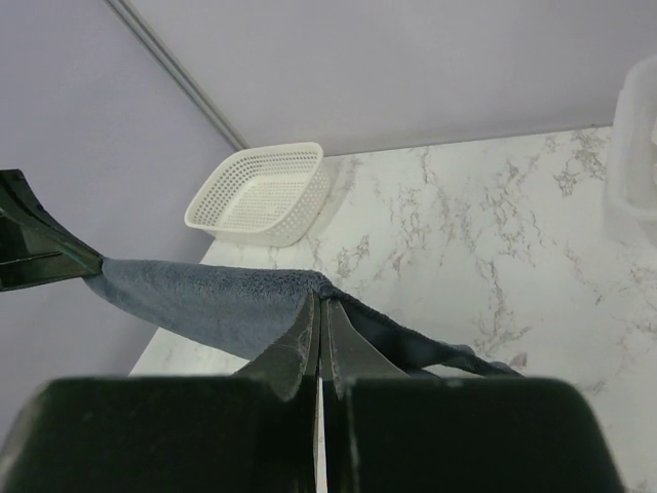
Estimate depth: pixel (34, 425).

3.2cm

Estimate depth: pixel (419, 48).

64.4cm

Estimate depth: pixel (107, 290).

33.9cm

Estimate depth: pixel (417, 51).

64.9cm

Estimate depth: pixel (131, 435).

3.1cm

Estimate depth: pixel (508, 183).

62.9cm

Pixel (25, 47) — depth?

71.2cm

